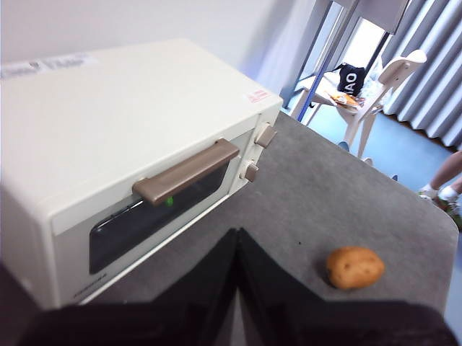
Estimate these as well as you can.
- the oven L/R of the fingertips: Left.
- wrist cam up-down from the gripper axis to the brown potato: 229 mm down.
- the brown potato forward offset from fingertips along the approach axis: 302 mm.
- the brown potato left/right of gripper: Right.
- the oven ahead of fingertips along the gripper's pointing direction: 213 mm.
